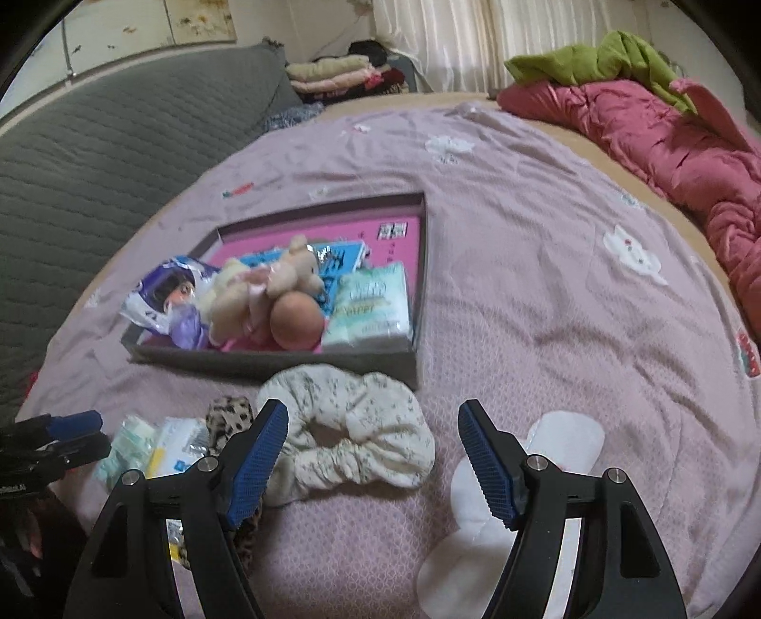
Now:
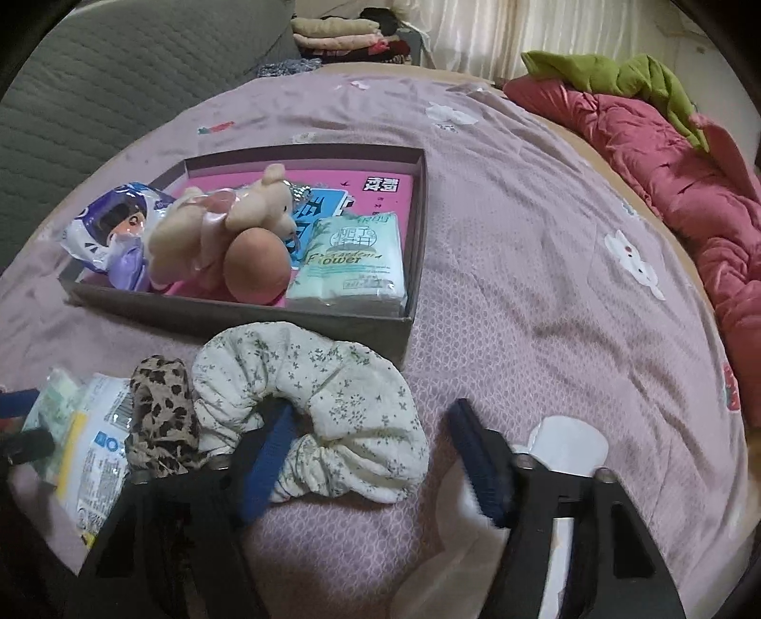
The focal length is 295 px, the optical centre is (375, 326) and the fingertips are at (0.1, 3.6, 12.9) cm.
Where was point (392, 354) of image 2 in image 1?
[407, 377]
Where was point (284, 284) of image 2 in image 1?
[319, 334]
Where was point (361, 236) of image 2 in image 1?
[374, 288]
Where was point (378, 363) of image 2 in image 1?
[392, 384]
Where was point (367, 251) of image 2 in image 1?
[379, 300]
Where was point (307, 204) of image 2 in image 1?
[331, 259]
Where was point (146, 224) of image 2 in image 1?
[196, 291]
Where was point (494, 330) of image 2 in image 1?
[495, 346]
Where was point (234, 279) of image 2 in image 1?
[279, 334]
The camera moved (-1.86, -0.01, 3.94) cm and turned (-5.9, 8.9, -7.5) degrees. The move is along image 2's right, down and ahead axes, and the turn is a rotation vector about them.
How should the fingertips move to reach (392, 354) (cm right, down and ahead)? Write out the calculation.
Match in image 1: (407, 377)
Lens distortion: small
Corrected for the turn = (407, 377) rotated by (5.9, -8.9, 7.5) degrees = (356, 347)
Shift in x = 356 − 392 = -36 px
Pixels from centre = 356 − 375 = -19 px
Depth = (focal length × move right − pixels from centre × move ahead) / shift = (295 × (-1.86) − (-19) × 3.94) / (-36) = (-548.7 − (-74.86)) / (-36) = -473.84 / (-36) = 13.2 cm
Right of the camera = (x − centre x) × depth / focal length = (392 − 375) × 13.2 / 295 = 0.8 cm
Down from the camera = (y − centre y) × depth / focal length = (354 − 326) × 13.2 / 295 = 1.3 cm
From the fingertips = (right, down, depth) − fingertips = (0.8, 1.3, 13.2) − (0.1, 3.6, 12.9) = (0.7, -2.3, 0.3) cm
Would closing now pinch that exact spot? no
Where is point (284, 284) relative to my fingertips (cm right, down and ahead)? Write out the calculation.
Match in image 1: (319, 334)
Lens distortion: too large to triangulate
Estimated depth ≈ 15.3 cm
Right of the camera ≈ -4.9 cm
Down from the camera ≈ -2.2 cm
From the fingertips = (right, down, depth) − fingertips = (-4.9, -2.2, 15.3) − (0.1, 3.6, 12.9) = (-5.0, -5.8, 2.4) cm
Would closing now pinch that exact spot? no
